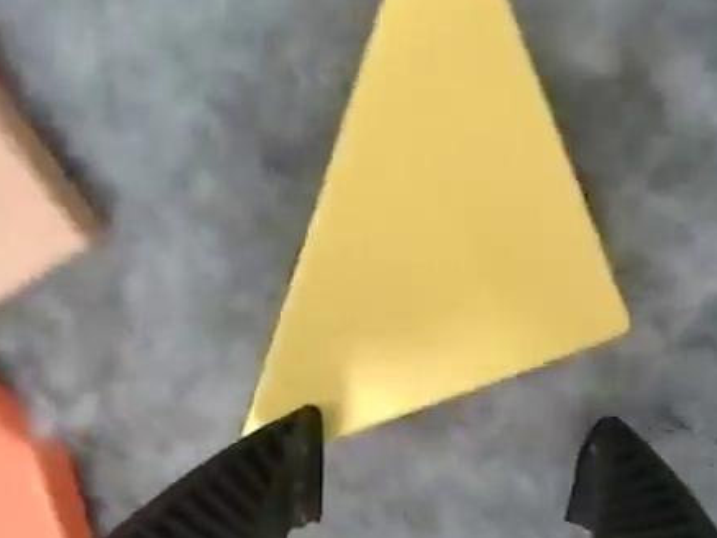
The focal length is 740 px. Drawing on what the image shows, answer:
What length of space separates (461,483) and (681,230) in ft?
0.18

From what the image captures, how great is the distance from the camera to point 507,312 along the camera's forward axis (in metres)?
0.11

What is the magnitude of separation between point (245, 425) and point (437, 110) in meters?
0.06

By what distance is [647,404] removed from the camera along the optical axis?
0.12 meters

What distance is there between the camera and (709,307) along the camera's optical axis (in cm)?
11.2

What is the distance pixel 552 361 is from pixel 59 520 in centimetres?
8.7

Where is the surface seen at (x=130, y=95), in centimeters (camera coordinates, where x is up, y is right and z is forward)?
(2.5, -3.4, 11.2)

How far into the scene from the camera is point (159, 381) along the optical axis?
0.12 metres

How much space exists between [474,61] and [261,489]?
6.5cm

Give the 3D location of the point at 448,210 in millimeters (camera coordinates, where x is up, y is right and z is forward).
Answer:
(8, 13, 106)

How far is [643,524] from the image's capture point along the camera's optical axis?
9.3 cm

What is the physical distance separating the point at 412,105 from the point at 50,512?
0.09 meters

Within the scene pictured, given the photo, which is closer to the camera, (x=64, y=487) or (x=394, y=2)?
(x=394, y=2)

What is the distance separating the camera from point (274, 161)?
0.11 meters

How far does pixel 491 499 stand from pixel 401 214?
0.05 metres

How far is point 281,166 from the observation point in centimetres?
11.3

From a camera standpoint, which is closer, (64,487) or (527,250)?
(527,250)

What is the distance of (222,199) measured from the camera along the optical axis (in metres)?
0.12

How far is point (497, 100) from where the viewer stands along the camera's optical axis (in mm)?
101

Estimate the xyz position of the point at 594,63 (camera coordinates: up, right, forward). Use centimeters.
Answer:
(2.9, 3.3, 10.4)
